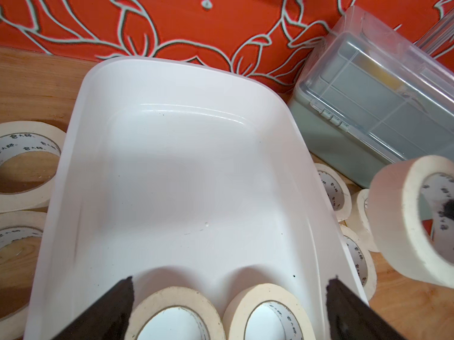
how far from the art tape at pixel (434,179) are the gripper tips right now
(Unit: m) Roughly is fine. 0.24 metres
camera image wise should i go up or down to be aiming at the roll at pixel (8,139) Up
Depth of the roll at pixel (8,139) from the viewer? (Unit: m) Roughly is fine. 0.25 metres
